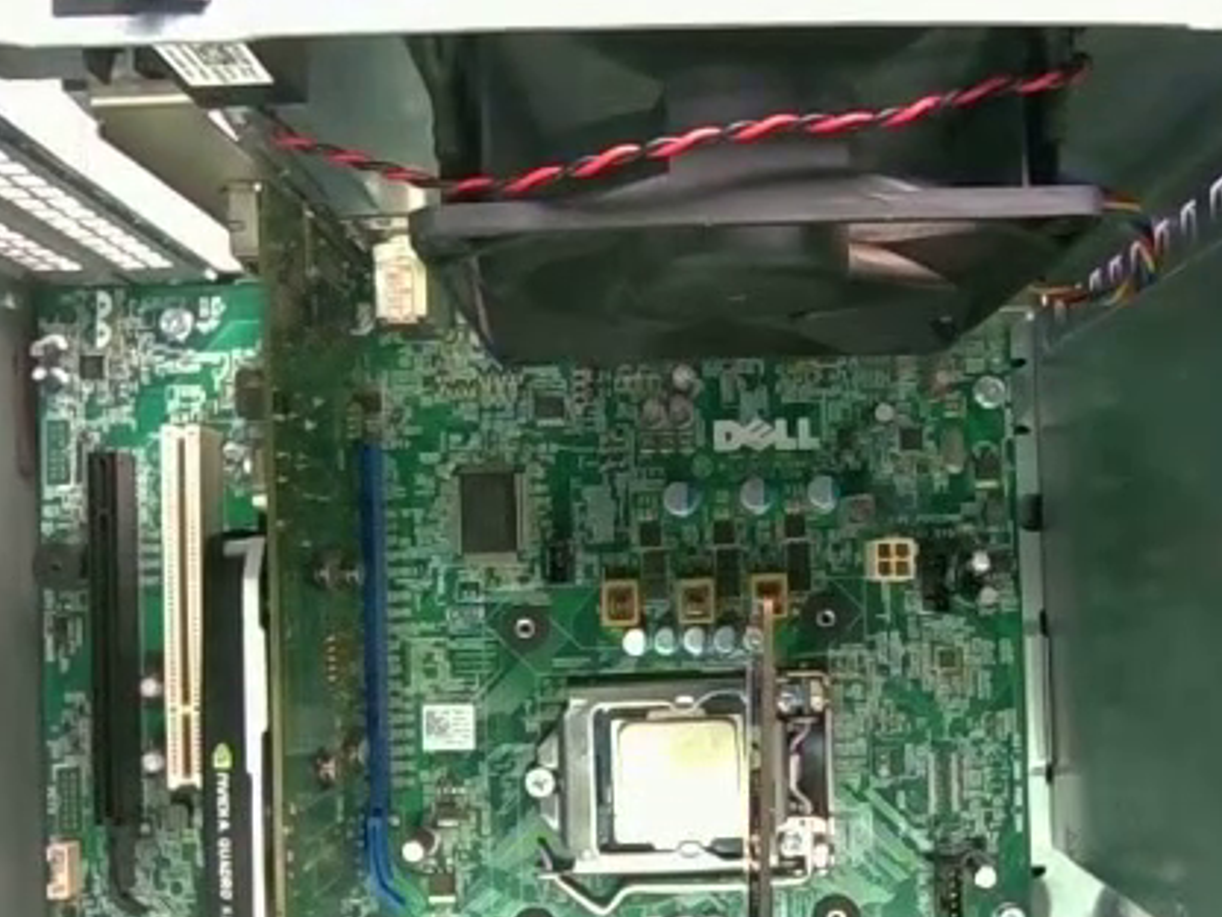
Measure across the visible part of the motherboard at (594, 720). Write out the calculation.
Physical size ~ 24.3 cm
Opposite edges: (45, 720), (1020, 720)
Size in pixels = 1020 - 45 = 975 px
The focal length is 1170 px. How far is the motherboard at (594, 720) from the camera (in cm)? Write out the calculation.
Distance from the camera = focal length * physical size / size in pixels = 1170 * 24.3 / 975 = 29.2 cm
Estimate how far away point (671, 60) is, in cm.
14.7
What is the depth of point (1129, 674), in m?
0.249
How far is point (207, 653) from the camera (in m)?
0.219
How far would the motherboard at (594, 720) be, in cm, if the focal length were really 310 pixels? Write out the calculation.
Distance from the camera = focal length * physical size / size in pixels = 310 * 24.3 / 975 = 7.7 cm
